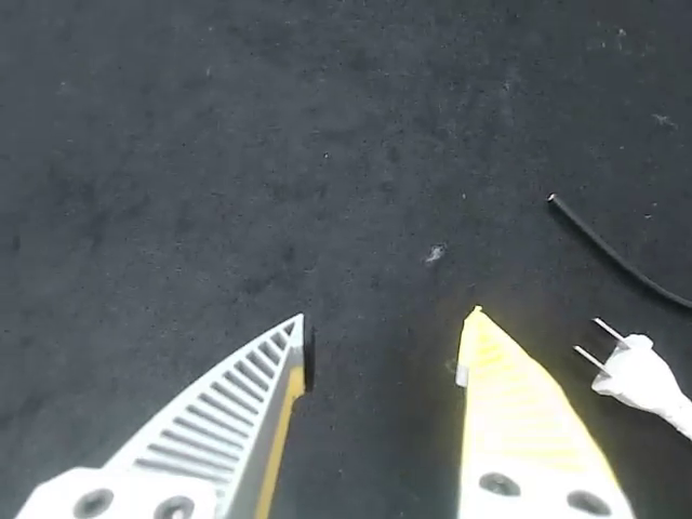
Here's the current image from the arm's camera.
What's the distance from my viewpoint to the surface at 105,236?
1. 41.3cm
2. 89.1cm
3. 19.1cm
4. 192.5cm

3

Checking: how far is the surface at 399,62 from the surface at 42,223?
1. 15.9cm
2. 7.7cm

1

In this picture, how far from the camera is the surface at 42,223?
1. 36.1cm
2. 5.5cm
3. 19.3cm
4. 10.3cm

3

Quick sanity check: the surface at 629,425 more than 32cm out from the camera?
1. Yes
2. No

2

